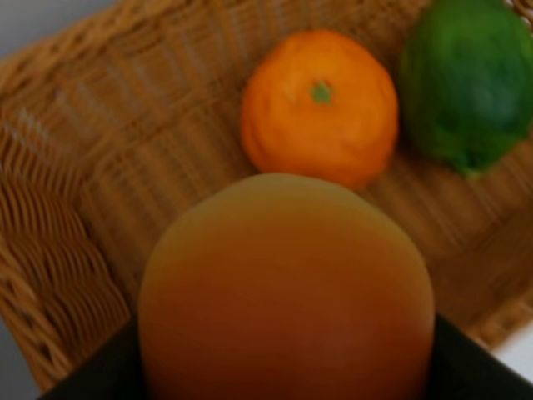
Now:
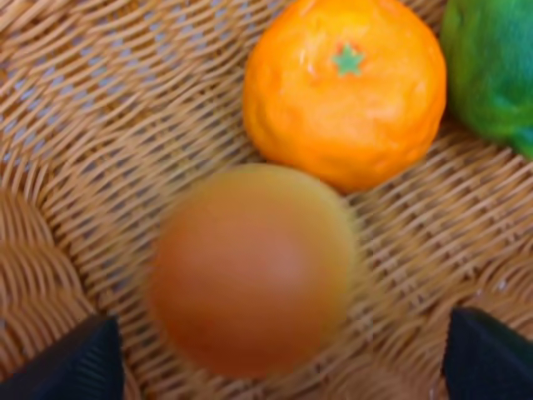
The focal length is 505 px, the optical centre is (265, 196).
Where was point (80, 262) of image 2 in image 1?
[107, 253]
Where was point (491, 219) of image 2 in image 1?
[433, 223]
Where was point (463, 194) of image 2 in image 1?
[412, 203]
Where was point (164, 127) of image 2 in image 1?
[174, 143]
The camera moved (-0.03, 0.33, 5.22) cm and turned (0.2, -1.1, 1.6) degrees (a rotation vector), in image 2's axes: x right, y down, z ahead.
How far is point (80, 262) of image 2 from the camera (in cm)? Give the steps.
Same point in image 1: (107, 253)
Lens distortion: small
Without the rotation = (107, 253) rotated by (-0.2, 1.1, -1.6) degrees = (119, 259)
Disparity in x = 119 - 80 = 39 px
Pixels from centre = 119 - 265 = -146 px
Depth = (focal length * move right - pixels from centre * move ahead) / disparity = (505 * (-0.03) - (-146) * 5.22) / 39 = (-15.15 - (-762.12)) / 39 = 746.97 / 39 = 19.2 cm
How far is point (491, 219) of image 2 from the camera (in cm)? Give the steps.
Same point in image 1: (433, 223)
Lens distortion: small
Without the rotation = (433, 223) rotated by (-0.2, 1.1, -1.6) degrees = (445, 220)
Disparity in x = 445 - 491 = -46 px
Pixels from centre = 445 - 265 = 180 px
Depth = (focal length * move right - pixels from centre * move ahead) / disparity = (505 * (-0.03) - 180 * 5.22) / (-46) = (-15.15 - 939.6) / (-46) = -954.75 / (-46) = 20.8 cm
